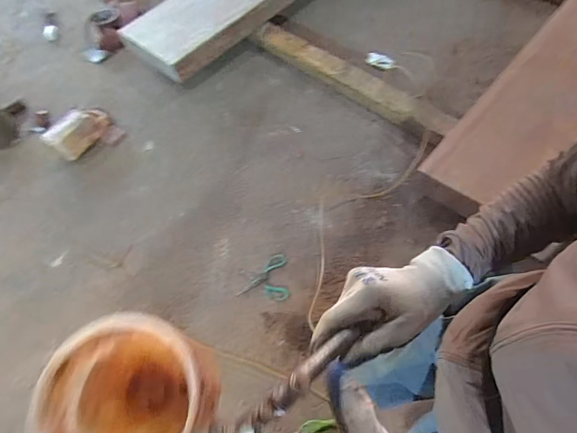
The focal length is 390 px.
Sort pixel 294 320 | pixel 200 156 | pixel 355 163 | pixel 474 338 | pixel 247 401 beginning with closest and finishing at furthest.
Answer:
pixel 474 338 < pixel 247 401 < pixel 294 320 < pixel 355 163 < pixel 200 156

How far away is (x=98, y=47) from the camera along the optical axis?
2.271m

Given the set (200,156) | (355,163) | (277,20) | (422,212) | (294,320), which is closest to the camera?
(294,320)

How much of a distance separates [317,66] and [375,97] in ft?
1.110

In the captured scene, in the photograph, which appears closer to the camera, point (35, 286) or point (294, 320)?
point (294, 320)

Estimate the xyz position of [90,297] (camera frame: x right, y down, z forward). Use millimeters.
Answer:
(-784, 323, 1569)

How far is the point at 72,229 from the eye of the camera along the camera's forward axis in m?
1.668

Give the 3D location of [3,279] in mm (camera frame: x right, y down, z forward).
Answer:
(-1149, 257, 1608)

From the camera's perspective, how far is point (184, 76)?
2057 mm

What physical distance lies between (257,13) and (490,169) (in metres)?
1.540

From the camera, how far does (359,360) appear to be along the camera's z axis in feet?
1.113

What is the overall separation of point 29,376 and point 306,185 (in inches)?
50.60

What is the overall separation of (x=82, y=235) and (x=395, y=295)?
1.646 meters

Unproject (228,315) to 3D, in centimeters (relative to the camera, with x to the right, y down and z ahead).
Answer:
(-22.2, 36.7, 145.2)

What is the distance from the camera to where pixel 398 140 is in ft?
5.857

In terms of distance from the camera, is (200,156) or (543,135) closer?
(543,135)

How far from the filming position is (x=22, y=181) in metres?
1.821

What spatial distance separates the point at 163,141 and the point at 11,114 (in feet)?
2.613

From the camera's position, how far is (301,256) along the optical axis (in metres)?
1.541

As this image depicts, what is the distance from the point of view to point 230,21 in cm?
220.0

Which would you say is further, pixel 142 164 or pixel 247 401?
pixel 142 164

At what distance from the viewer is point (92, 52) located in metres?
2.274

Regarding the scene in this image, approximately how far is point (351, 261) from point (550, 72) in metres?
1.160
